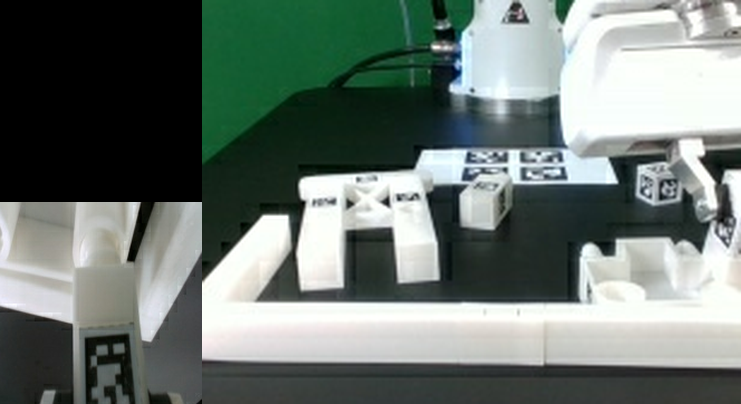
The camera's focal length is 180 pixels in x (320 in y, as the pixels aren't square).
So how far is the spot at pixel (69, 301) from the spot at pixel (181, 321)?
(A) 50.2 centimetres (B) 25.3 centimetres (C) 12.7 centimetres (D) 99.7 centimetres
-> C
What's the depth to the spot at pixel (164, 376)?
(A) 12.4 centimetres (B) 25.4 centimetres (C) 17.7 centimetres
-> B
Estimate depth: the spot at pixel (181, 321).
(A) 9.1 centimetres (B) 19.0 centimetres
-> B
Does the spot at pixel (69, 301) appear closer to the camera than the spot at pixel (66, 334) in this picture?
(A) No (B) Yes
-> B
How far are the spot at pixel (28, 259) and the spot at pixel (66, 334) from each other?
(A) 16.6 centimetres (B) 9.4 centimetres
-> B
